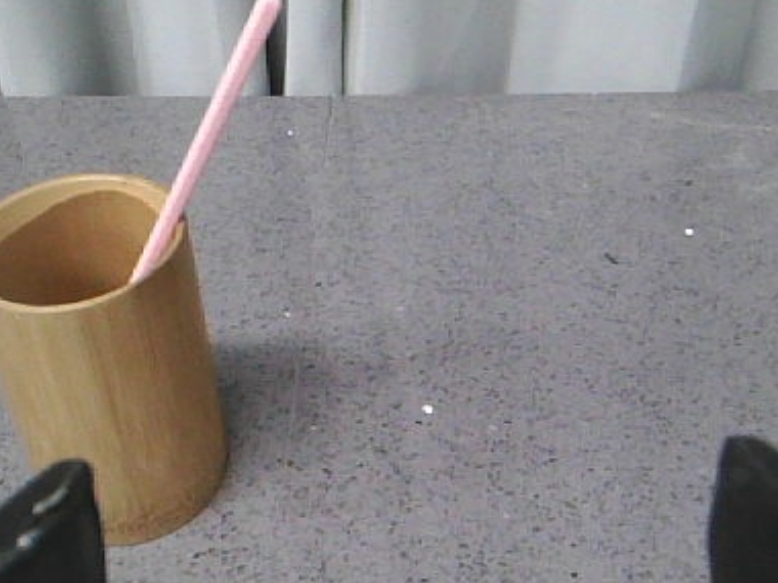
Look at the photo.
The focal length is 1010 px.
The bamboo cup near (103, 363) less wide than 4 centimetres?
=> no
